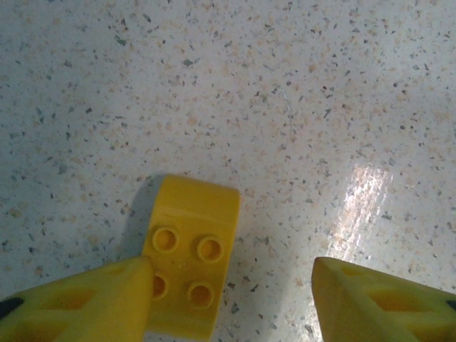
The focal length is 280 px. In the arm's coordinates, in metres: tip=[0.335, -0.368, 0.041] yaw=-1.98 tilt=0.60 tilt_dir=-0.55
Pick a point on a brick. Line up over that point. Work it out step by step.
Brick: at (189, 260)
Spot straight below the gripper: (229, 267)
Error right in the picture ≈ -0.015 m
Error up in the picture ≈ 0.003 m
Picture right, in the arm's axes = (cos(yaw), sin(yaw)) = (cos(-1.98), sin(-1.98)) = (-0.398, -0.917)
Picture up, in the arm's axes = (-sin(yaw), cos(yaw)) = (0.917, -0.398)
Move = error right × picture right + error up × picture up = -0.015 × (-0.398, -0.917) + 0.003 × (0.917, -0.398) = (0.009, 0.013) m
Goal = tip + move = (0.335, -0.368) + (0.009, 0.013) = (0.344, -0.355) m
Distance to move = √(0.009² + 0.013²) = 0.016 m
Lined up before the move (within 0.02 m)? 0.016 < 0.02, so yes
